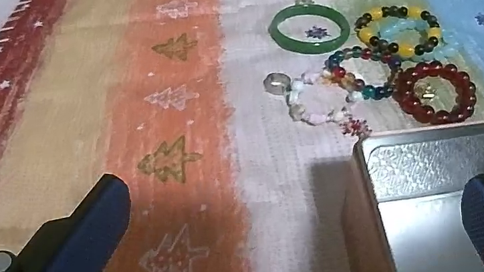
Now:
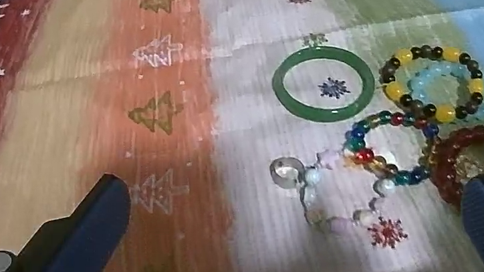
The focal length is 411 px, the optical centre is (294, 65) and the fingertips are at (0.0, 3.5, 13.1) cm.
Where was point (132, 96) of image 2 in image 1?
[155, 36]
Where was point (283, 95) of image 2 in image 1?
[277, 35]
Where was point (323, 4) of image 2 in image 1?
out of view
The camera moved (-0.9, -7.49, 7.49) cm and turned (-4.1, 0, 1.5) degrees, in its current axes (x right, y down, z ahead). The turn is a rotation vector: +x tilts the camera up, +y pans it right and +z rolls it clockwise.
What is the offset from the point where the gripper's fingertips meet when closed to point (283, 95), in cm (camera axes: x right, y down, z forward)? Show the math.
Same point in image 1: (277, 35)
Lens distortion: small
With the camera's turn undone = (277, 35) rotated by (4.1, 0, -1.5) degrees = (276, 6)
Parallax in y = 6 - 95 = -89 px
Pixels from centre = 6 - 65 = -59 px
Depth = (focal length · move down - pixels from centre · move ahead) / parallax = (411 · (-7.49) - (-59) · 7.49) / (-89) = (-3078.39 - (-441.91)) / (-89) = -2636.48 / (-89) = 29.6 cm
Right of the camera = (x - centre x) · depth / focal length = (283 - 294) · 29.6 / 411 = -0.8 cm
Down from the camera = (y - centre y) · depth / focal length = (95 - 65) · 29.6 / 411 = 2.2 cm
Offset = (right, down, depth) - fingertips = (-0.8, 2.2, 29.6) - (0.0, 3.5, 13.1) = (-0.8, -1.3, 16.5) cm
Between the fingers? no
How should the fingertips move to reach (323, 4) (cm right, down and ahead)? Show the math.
Same point in image 1: out of view, so can't triangulate
Estimated depth ≈ 37.9 cm
Right of the camera = (x - centre x) · depth / focal length = (323 - 294) · 37.9 / 411 = 2.7 cm
Down from the camera = (y - centre y) · depth / focal length = (4 - 65) · 37.9 / 411 = -5.6 cm
Offset = (right, down, depth) - fingertips = (2.7, -5.6, 37.9) - (0.0, 3.5, 13.1) = (2.7, -9.1, 24.8) cm
Between the fingers? no
